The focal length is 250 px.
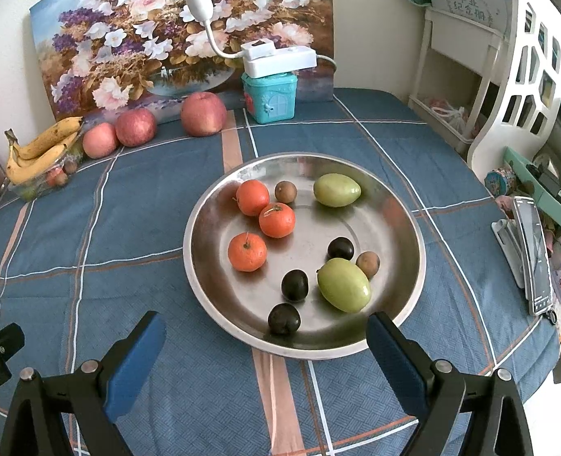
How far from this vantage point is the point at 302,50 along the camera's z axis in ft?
1.083

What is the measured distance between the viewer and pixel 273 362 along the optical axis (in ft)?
0.592

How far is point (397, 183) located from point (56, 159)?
54.0cm

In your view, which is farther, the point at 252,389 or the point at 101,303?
the point at 101,303

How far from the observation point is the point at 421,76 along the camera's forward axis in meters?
0.471

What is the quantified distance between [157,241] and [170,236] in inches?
0.62

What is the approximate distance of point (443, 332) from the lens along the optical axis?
0.190 m

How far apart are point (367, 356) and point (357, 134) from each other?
0.333 metres

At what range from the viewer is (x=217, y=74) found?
15.02 inches

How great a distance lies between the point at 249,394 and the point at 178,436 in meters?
0.072

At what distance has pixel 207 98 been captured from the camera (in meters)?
0.340

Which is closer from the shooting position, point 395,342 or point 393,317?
point 395,342

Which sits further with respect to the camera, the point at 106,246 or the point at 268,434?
the point at 106,246

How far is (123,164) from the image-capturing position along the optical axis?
0.334 metres

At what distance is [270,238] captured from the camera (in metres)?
0.255

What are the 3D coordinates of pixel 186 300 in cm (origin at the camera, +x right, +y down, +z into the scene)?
(-8.6, 6.6, 21.1)

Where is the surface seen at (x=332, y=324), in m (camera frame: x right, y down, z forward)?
(0.046, 0.082, 0.200)
